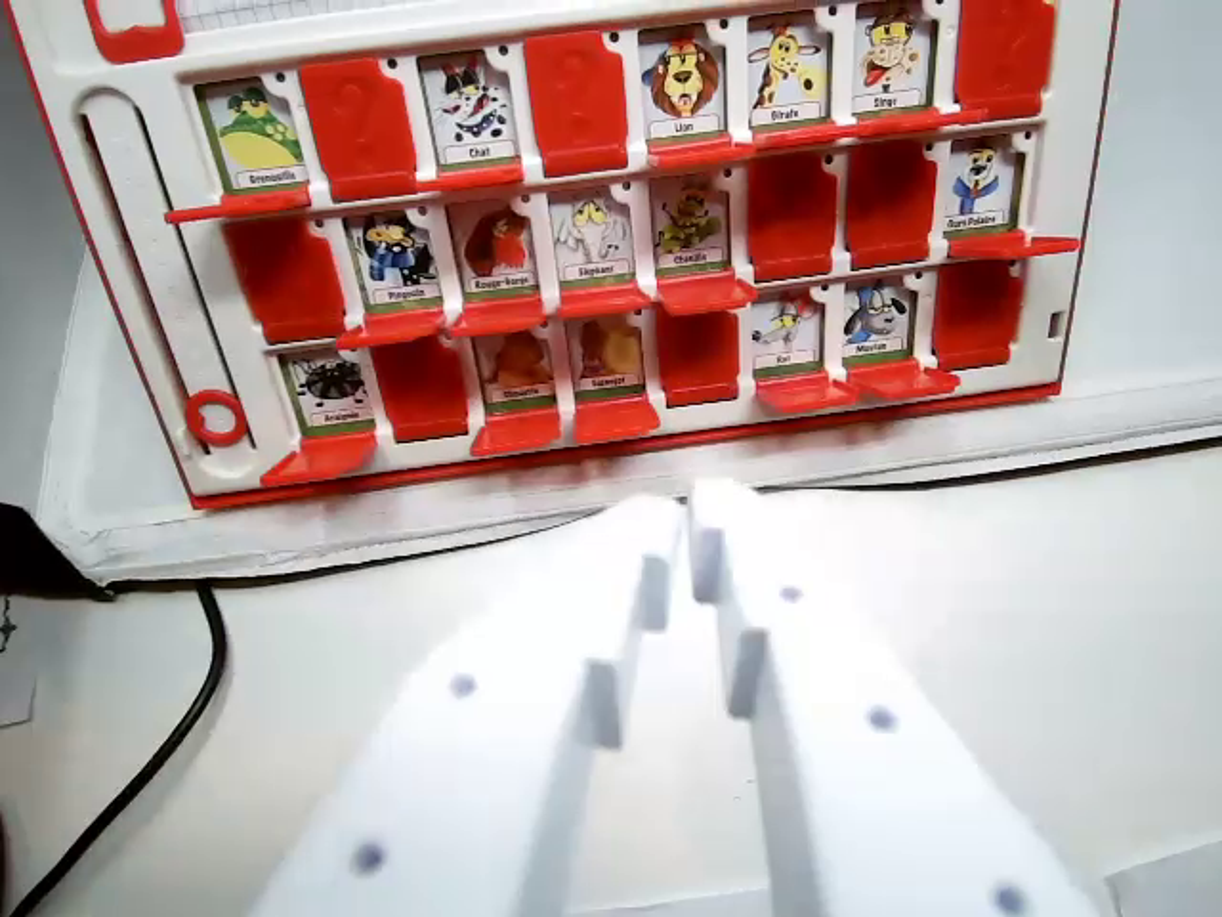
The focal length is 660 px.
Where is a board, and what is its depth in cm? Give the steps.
Pixel: (144, 249)
Edges: (94, 254), (1081, 254)
Span in the image = 1081 − 94 = 987 px
True span ≈ 31.6 cm
Distance from the camera = focal length × true span / span in the image = 660 × 31.6 / 987 = 21.1 cm
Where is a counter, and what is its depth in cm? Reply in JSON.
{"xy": [1070, 575], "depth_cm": 23.9}
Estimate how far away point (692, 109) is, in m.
0.204
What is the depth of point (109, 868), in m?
0.207
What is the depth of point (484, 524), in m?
0.244
